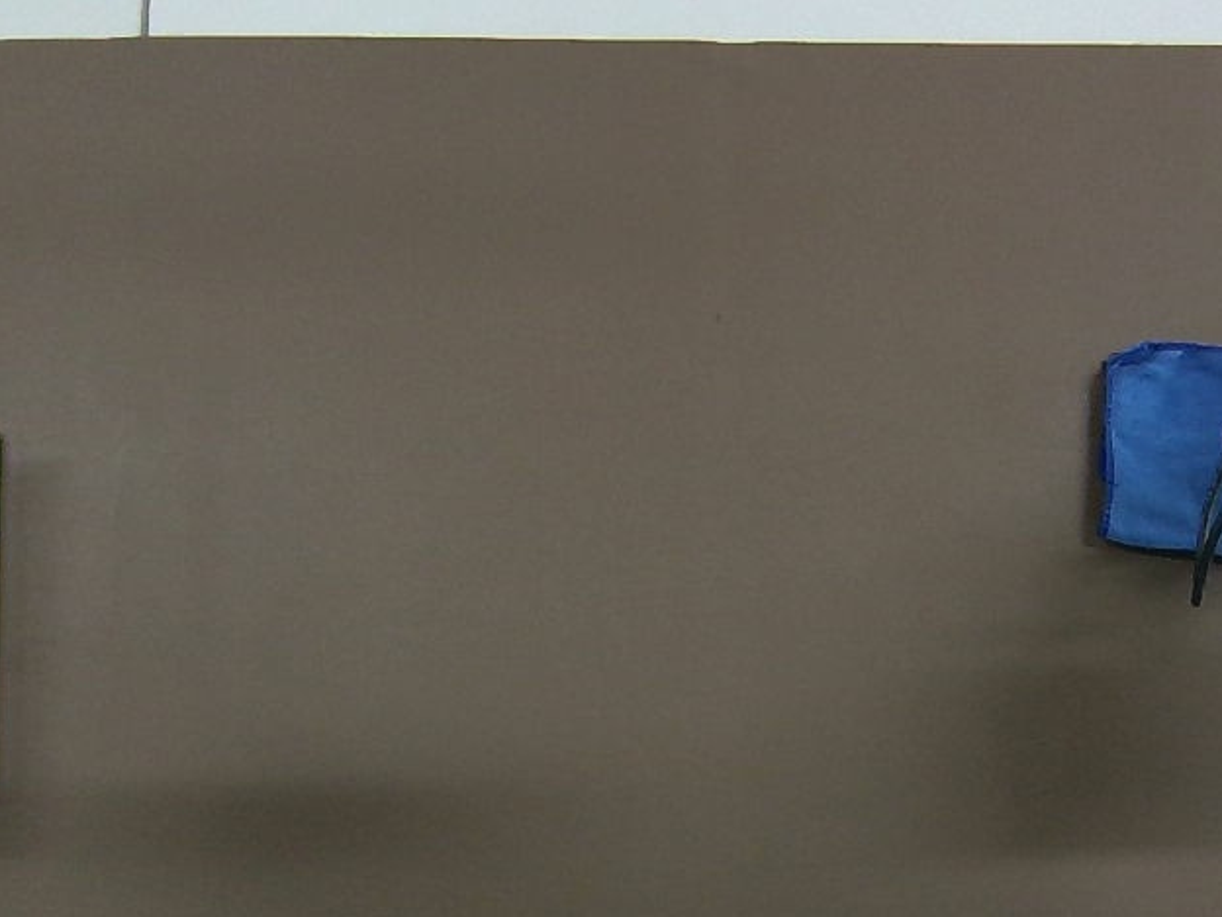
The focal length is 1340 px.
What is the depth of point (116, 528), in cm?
85.2
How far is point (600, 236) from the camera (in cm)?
88.5
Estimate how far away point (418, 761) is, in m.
0.847
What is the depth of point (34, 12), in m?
0.904
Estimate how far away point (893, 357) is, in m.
0.876
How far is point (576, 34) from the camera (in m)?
0.898
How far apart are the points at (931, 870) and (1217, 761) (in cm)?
19.3
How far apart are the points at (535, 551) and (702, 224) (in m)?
0.244
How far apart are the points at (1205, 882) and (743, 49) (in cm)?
61.8
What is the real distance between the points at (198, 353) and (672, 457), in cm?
31.8
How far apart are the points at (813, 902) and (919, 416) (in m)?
0.318
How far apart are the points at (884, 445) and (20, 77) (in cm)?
62.5
